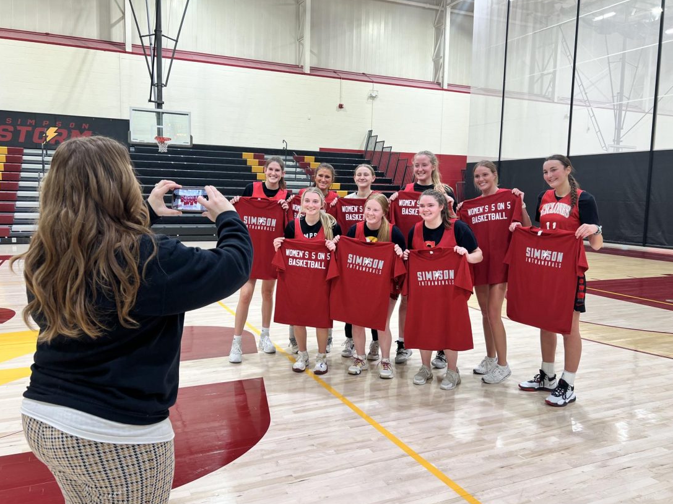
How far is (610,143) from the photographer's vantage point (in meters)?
12.2

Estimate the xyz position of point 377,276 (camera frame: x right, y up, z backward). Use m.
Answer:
(0.29, -0.18, -3.56)

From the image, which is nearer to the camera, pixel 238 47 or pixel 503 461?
pixel 503 461

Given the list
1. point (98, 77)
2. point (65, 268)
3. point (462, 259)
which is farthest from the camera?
point (98, 77)

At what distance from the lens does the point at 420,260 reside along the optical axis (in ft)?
11.2

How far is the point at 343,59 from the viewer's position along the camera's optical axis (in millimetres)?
17235

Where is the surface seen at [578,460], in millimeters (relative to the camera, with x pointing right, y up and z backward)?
(1222, -1053, -2523)

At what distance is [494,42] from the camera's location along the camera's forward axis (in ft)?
49.6

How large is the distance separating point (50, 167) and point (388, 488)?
191 centimetres

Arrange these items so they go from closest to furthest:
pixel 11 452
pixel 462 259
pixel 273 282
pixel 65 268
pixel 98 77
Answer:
pixel 65 268, pixel 11 452, pixel 462 259, pixel 273 282, pixel 98 77

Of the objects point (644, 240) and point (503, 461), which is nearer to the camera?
point (503, 461)

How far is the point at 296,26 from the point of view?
16624 mm

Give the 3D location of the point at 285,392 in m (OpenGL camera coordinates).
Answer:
(-0.34, -0.95, -3.33)

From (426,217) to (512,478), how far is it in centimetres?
168

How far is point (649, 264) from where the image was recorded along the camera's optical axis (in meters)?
10.2

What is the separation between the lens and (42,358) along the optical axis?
1.08 m

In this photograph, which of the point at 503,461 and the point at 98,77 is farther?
the point at 98,77

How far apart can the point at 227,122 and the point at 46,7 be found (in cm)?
575

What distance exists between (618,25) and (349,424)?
1299cm

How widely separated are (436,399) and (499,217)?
53.6 inches

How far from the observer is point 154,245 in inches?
41.5

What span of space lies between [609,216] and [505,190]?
406 inches

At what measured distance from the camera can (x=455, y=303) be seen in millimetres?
3365
